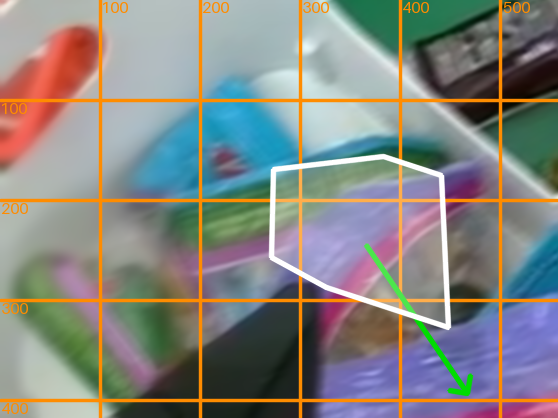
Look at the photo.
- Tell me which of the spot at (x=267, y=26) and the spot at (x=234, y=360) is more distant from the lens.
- The spot at (x=267, y=26) lies farther out.
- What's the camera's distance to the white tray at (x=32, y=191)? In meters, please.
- It's 0.204 metres away.
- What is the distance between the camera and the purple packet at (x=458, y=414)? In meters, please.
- Approximately 0.155 metres.
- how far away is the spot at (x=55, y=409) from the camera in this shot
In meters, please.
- Looks like 0.231 metres.
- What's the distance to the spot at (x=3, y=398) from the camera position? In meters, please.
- Estimated at 0.223 metres.
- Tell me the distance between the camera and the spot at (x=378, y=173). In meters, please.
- Roughly 0.198 metres.
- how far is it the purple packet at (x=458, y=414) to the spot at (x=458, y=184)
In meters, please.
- 0.052 metres
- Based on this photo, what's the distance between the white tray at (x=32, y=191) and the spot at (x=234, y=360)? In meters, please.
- It's about 0.135 metres.
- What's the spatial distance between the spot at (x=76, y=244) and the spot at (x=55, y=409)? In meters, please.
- Around 0.049 metres, point to point.
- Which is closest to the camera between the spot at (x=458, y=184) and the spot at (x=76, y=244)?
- I'd say the spot at (x=458, y=184).
